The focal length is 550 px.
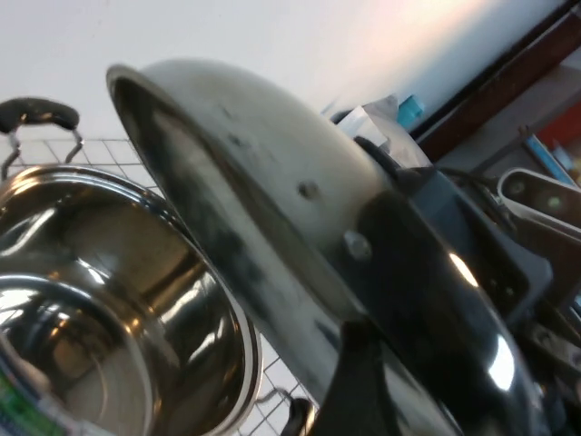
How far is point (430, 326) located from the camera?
14.0 cm

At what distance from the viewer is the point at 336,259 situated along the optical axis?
144mm

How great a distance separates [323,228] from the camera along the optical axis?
0.484 ft

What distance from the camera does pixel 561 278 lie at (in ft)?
0.833
